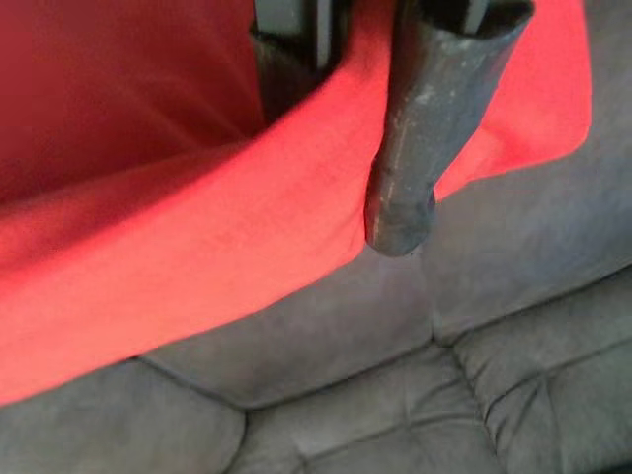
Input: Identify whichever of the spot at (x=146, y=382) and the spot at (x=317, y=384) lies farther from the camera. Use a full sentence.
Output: Measured from the camera, the farther of the spot at (x=146, y=382) and the spot at (x=317, y=384) is the spot at (x=317, y=384).
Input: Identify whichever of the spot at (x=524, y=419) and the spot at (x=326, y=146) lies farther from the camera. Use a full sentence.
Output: Measured from the camera, the farther of the spot at (x=524, y=419) and the spot at (x=326, y=146) is the spot at (x=524, y=419).
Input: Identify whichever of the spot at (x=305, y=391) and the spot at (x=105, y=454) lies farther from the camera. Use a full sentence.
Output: Measured from the camera, the farther of the spot at (x=305, y=391) and the spot at (x=105, y=454) is the spot at (x=305, y=391).
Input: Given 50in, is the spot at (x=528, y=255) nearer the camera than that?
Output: Yes
